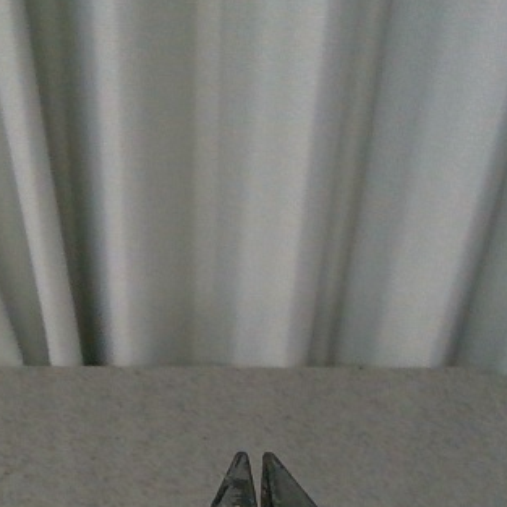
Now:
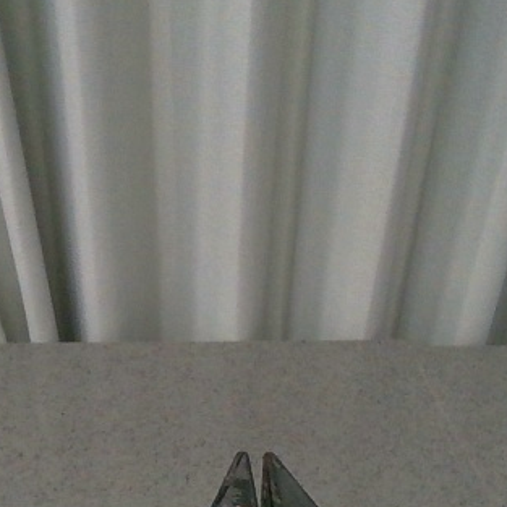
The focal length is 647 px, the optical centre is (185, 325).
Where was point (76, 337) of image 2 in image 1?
[103, 361]
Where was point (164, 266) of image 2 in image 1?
[203, 280]
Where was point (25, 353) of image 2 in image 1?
[45, 380]
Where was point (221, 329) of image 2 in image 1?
[267, 354]
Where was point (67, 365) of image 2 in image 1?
[94, 395]
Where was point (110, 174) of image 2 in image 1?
[149, 177]
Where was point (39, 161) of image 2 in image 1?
[66, 160]
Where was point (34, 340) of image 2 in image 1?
[56, 364]
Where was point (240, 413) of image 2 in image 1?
[299, 460]
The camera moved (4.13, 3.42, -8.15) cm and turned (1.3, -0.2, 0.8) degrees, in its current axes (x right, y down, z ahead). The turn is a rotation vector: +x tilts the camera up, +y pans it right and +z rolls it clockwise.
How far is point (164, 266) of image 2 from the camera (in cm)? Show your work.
Match in image 1: (203, 280)
Lens distortion: small
Corrected for the turn = (203, 280) rotated by (-1.3, 0.2, -0.8) degrees = (205, 294)
Parallax in x = 205 - 164 = 41 px
Pixels from centre = 205 - 185 = 20 px
Depth = (focal length × move right - pixels from centre × move ahead) / parallax = (647 × 4.13 - 20 × (-8.15)) / 41 = (2672.11 - (-163)) / 41 = 2835.11 / 41 = 69.1 cm
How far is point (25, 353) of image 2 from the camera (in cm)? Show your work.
Match in image 1: (45, 380)
Lens distortion: small
Corrected for the turn = (45, 380) rotated by (-1.3, 0.2, -0.8) degrees = (48, 397)
Parallax in y = 397 - 353 = 44 px
Pixels from centre = 397 - 325 = 72 px
Depth = (focal length × move down - pixels from centre × move ahead) / parallax = (647 × 3.42 - 72 × (-8.15)) / 44 = (2212.74 - (-586.8)) / 44 = 2799.54 / 44 = 63.6 cm
